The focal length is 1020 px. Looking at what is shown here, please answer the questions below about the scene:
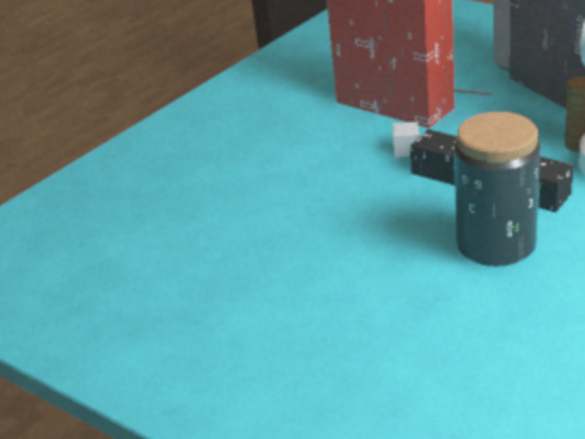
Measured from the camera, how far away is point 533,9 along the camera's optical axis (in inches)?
53.40

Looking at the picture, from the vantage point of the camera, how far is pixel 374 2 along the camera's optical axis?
131.5 centimetres

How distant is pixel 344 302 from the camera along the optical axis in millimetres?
1078

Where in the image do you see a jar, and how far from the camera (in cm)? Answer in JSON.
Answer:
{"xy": [497, 188], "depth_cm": 103.5}

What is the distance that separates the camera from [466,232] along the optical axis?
3.569 ft

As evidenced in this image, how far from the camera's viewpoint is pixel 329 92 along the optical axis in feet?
4.857

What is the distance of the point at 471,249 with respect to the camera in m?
1.094

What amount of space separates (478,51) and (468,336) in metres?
0.656

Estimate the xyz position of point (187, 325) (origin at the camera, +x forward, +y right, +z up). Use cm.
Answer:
(107.6, -10.8, -11.1)

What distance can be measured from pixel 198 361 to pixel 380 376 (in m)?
0.185

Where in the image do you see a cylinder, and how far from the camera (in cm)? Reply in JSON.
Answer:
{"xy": [579, 111], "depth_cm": 124.2}

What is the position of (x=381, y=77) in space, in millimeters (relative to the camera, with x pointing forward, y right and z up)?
(1372, 120, 189)

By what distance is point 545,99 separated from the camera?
4.583 feet

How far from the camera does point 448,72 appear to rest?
1.359 metres
